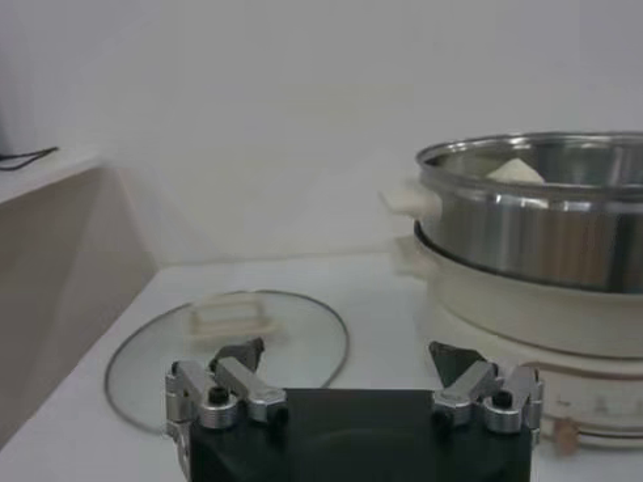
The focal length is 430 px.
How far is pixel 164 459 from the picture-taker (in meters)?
0.375

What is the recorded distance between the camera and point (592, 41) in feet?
2.115

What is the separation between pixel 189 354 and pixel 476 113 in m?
0.558

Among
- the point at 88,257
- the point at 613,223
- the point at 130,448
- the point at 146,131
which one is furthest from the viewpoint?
the point at 88,257

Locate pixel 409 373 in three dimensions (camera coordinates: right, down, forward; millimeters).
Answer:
(95, 143, 462)

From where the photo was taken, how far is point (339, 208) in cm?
75.2

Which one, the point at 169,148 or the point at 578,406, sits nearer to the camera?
the point at 578,406

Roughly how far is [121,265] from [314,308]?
420 millimetres

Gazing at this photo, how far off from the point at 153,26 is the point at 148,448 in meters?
0.590

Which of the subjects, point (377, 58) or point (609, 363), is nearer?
point (609, 363)

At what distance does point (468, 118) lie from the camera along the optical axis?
2.268 ft

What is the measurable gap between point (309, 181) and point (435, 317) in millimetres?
386

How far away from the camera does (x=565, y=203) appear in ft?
0.936

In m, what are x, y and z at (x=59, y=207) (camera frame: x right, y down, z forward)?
(-0.464, -0.059, 0.770)

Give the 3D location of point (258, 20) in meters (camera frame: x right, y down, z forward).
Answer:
(-0.095, -0.333, 0.653)

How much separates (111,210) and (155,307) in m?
0.231

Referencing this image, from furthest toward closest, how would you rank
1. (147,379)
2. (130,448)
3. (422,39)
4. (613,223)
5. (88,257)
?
(88,257), (422,39), (147,379), (130,448), (613,223)

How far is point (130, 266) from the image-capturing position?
0.806 meters

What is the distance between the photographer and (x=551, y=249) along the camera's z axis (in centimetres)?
29.9

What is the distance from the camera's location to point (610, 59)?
653 millimetres

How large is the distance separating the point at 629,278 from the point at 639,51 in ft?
1.830

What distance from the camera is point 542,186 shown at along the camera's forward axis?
0.288 meters

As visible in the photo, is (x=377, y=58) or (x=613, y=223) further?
(x=377, y=58)
